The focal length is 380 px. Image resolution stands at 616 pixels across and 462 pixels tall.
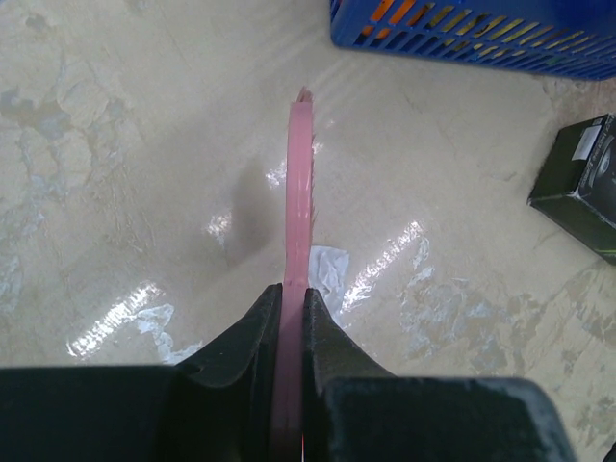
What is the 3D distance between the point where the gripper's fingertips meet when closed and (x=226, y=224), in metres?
0.180

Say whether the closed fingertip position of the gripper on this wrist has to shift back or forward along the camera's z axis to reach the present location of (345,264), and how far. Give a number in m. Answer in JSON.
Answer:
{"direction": "forward", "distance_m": 0.172}

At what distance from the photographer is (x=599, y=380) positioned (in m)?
0.420

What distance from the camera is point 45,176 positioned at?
0.912 ft

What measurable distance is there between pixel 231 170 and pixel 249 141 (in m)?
0.030

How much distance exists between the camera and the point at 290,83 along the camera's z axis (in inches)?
13.04

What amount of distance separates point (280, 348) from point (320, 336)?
0.070 feet

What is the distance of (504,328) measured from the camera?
38.7 cm

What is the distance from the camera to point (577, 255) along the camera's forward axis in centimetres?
41.6

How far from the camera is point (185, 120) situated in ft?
1.005

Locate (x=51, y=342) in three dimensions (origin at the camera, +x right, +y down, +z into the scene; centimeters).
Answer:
(-19.5, 8.0, 27.6)

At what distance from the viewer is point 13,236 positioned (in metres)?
0.271

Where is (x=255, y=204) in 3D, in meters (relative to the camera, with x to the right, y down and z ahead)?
(-0.050, -0.025, 0.320)

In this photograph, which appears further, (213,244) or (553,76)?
(553,76)

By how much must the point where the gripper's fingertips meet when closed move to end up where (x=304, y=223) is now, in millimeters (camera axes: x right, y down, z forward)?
(4, -29, 3)

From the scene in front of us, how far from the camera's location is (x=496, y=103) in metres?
0.391

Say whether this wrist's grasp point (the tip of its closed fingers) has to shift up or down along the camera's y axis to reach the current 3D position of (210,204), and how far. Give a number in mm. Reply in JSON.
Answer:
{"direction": "up", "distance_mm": 49}

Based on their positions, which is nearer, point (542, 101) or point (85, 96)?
point (85, 96)

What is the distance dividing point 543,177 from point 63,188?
449 millimetres

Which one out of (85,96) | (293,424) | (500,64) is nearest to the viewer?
(293,424)

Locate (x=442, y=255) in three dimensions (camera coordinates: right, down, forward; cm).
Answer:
(12.6, 2.1, 36.9)

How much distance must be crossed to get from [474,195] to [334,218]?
15.2 cm

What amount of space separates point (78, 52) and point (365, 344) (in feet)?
1.107

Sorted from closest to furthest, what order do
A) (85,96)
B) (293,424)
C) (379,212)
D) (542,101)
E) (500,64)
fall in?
(293,424)
(85,96)
(379,212)
(500,64)
(542,101)

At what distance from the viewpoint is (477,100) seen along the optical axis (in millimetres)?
385

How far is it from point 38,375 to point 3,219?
0.312 meters

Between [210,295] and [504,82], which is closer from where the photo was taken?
[210,295]
